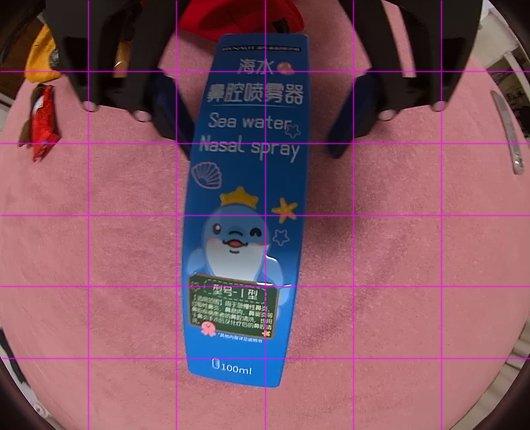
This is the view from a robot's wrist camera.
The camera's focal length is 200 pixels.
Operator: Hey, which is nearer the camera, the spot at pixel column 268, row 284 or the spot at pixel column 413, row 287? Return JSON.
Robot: {"estimate": "spot at pixel column 268, row 284"}
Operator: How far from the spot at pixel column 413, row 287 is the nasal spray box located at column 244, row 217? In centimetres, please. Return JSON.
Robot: {"estimate_cm": 11.5}
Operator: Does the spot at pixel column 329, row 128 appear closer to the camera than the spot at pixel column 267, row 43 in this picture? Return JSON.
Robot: {"estimate": false}
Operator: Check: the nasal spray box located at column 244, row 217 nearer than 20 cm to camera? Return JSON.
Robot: {"estimate": true}
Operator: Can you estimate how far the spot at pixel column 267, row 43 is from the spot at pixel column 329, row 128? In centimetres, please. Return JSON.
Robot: {"estimate_cm": 5.6}
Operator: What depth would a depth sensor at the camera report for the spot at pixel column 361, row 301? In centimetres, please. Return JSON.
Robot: {"estimate_cm": 9.6}
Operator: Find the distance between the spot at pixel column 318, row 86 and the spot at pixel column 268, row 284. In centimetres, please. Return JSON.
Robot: {"estimate_cm": 10.8}
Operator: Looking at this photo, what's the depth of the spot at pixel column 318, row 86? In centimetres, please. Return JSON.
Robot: {"estimate_cm": 10.2}
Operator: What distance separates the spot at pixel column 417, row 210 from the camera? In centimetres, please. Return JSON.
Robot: {"estimate_cm": 9.9}
